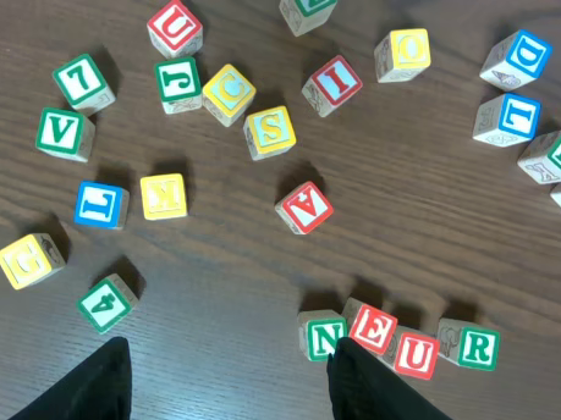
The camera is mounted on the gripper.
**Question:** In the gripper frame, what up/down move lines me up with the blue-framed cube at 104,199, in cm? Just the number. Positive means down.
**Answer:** 4

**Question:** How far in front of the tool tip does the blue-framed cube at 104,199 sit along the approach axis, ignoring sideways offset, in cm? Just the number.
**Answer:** 19

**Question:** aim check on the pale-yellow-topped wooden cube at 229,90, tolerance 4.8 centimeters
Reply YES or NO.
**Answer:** YES.

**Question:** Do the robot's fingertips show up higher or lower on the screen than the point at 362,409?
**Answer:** Higher.

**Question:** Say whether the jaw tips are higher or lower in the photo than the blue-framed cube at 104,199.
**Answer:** Lower.

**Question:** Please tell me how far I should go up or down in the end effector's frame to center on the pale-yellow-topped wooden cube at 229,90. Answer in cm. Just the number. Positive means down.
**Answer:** -3

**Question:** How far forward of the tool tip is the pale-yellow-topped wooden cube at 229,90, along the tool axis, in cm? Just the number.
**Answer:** 23

